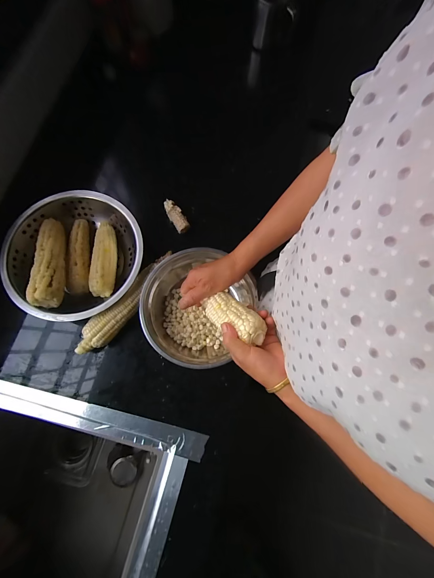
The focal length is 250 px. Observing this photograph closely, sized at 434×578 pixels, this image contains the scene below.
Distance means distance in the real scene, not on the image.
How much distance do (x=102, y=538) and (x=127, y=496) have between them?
0.302 feet

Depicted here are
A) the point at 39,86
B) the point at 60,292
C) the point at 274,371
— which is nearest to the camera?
the point at 274,371

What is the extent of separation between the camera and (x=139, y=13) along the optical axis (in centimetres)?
67.8

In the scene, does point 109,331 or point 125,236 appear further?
point 125,236

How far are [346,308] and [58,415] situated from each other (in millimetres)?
556

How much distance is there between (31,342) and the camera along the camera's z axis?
0.51m

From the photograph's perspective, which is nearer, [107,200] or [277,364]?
[277,364]

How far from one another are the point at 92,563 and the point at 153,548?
0.892 ft

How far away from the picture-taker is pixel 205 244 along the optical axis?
2.381 ft

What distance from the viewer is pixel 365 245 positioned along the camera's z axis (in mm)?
157

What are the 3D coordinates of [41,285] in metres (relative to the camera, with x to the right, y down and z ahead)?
(-0.315, -0.006, 0.449)

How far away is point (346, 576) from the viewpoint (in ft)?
3.94

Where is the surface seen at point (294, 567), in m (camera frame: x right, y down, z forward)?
(0.353, 1.273, 1.144)

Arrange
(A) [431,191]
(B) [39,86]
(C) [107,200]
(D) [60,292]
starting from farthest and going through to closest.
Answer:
1. (B) [39,86]
2. (C) [107,200]
3. (D) [60,292]
4. (A) [431,191]

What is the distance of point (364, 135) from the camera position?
168 millimetres

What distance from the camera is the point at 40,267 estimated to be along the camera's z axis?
18.45 inches

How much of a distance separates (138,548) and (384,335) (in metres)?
0.57

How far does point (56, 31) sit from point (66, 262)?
1.935 ft

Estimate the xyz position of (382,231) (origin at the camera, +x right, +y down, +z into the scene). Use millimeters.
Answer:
(98, -34, 148)

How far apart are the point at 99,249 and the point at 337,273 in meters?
0.47

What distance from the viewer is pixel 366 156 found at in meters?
0.16

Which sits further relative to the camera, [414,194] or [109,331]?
[109,331]

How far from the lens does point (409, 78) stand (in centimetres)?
14.7
